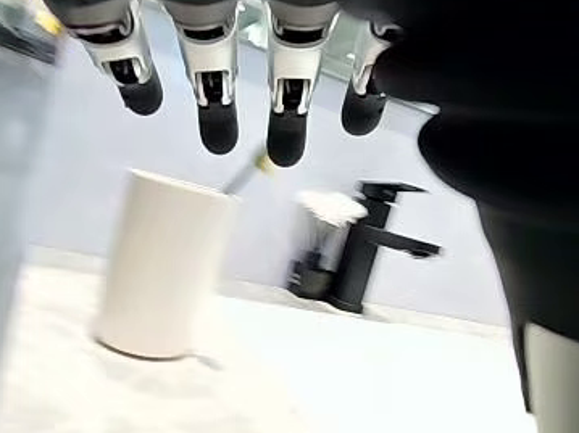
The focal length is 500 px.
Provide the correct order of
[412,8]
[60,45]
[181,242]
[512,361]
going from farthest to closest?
[512,361] → [60,45] → [181,242] → [412,8]

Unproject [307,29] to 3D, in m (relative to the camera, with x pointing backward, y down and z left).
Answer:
(-0.123, -0.046, -0.004)

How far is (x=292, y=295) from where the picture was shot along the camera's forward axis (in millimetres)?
683

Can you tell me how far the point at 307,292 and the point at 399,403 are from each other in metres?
0.292

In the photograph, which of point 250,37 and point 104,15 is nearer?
point 104,15

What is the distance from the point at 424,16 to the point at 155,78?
123mm

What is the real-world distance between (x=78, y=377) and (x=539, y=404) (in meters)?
0.278

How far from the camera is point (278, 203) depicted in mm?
681

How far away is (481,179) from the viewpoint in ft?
0.214

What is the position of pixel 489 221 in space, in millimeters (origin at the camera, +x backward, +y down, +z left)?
(-74, 1, -29)

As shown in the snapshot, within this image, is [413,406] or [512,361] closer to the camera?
[413,406]

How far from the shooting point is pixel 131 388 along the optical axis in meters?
0.300

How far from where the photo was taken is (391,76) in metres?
0.069

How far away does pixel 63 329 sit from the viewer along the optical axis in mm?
366

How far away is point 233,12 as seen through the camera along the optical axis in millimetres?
127

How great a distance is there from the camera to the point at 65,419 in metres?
0.255

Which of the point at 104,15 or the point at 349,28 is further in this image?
the point at 349,28

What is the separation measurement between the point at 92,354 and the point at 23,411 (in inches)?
3.15

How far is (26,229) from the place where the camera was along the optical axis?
0.540m

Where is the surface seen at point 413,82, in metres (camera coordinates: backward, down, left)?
(-0.066, -0.018, -0.016)

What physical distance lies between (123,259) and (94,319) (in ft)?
0.171

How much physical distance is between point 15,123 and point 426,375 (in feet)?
1.642

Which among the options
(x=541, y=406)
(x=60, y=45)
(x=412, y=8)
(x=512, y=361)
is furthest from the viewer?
(x=512, y=361)
